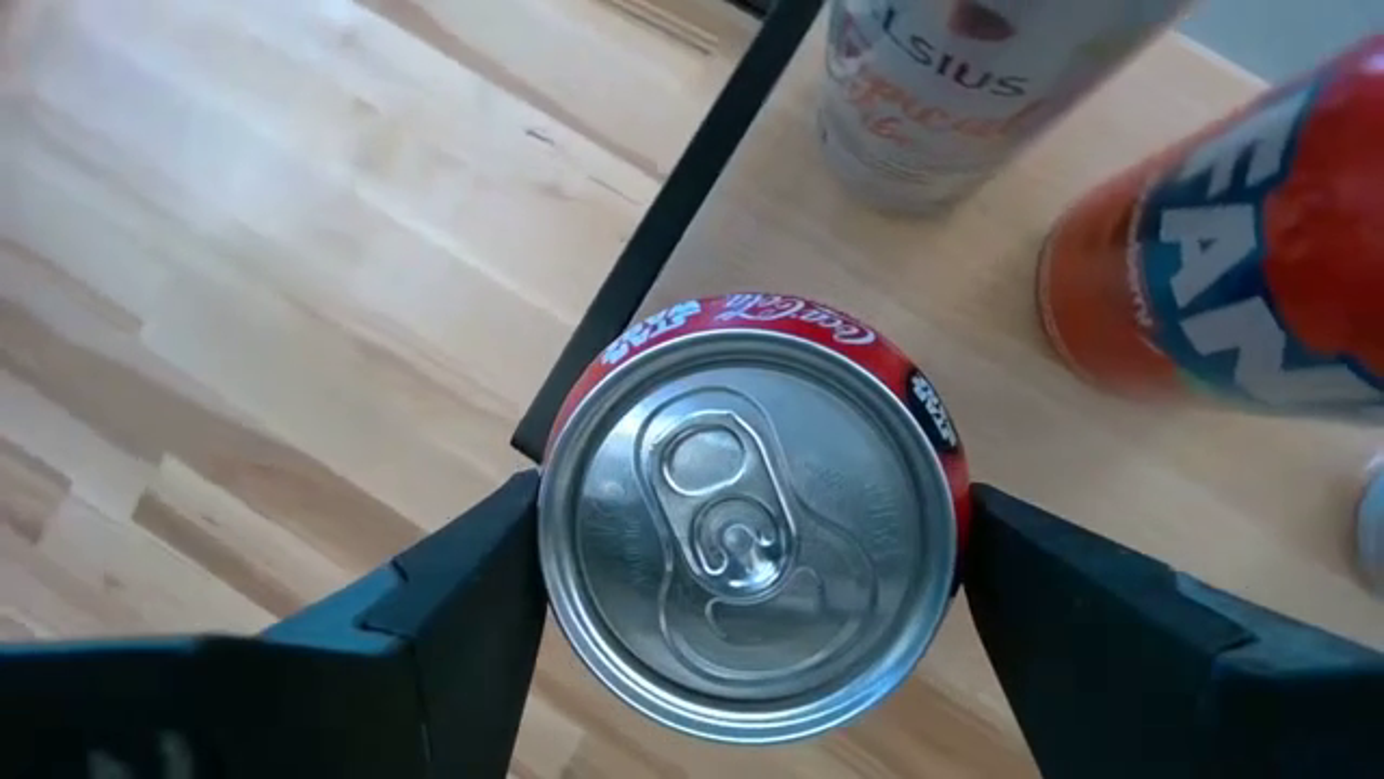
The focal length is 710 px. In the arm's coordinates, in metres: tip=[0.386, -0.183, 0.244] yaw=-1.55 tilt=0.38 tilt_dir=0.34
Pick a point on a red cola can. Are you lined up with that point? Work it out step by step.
Red cola can: pixel (757, 498)
Where the gripper would land: (771, 511)
Gap right in the picture ≈ -0.001 m
Gap up in the picture ≈ 0.005 m
Picture right, in the arm's axes = (cos(yaw), sin(yaw)) = (cos(-1.55), sin(-1.55)) = (0.021, -1.000)
Picture up, in the arm's axes = (-sin(yaw), cos(yaw)) = (1.000, 0.021)
Move = gap right × picture right + gap up × picture up = -0.001 × (0.021, -1.000) + 0.005 × (1.000, 0.021) = (0.005, 0.001) m
Goal = tip + move = (0.386, -0.183) + (0.005, 0.001) = (0.391, -0.182) m
Length of the move = √(0.005² + 0.001²) = 0.005 m
Lined up (within 0.02 m)? 0.005 < 0.02, so yes
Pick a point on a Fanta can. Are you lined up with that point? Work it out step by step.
Fanta can: pixel (1214, 260)
Where the gripper would land: (771, 511)
Gap right in the picture ≈ 0.076 m
Gap up in the picture ≈ 0.042 m
Picture right, in the arm's axes = (cos(yaw), sin(yaw)) = (cos(-1.55), sin(-1.55)) = (0.021, -1.000)
Picture up, in the arm's axes = (-sin(yaw), cos(yaw)) = (1.000, 0.021)
Move = gap right × picture right + gap up × picture up = 0.076 × (0.021, -1.000) + 0.042 × (1.000, 0.021) = (0.044, -0.075) m
Goal = tip + move = (0.386, -0.183) + (0.044, -0.075) = (0.430, -0.258) m
Length of the move = √(0.044² + (-0.075)²) = 0.087 m
Lined up (within 0.02 m)? 0.087 ≥ 0.02, so no
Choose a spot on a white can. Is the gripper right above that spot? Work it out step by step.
White can: pixel (959, 74)
Where the gripper would land: (771, 511)
Gap right in the picture ≈ 0.029 m
Gap up in the picture ≈ 0.070 m
Picture right, in the arm's axes = (cos(yaw), sin(yaw)) = (cos(-1.55), sin(-1.55)) = (0.021, -1.000)
Picture up, in the arm's axes = (-sin(yaw), cos(yaw)) = (1.000, 0.021)
Move = gap right × picture right + gap up × picture up = 0.029 × (0.021, -1.000) + 0.070 × (1.000, 0.021) = (0.071, -0.028) m
Goal = tip + move = (0.386, -0.183) + (0.071, -0.028) = (0.457, -0.211) m
Length of the move = √(0.071² + (-0.028)²) = 0.076 m
Lined up (within 0.02 m)? 0.076 ≥ 0.02, so no
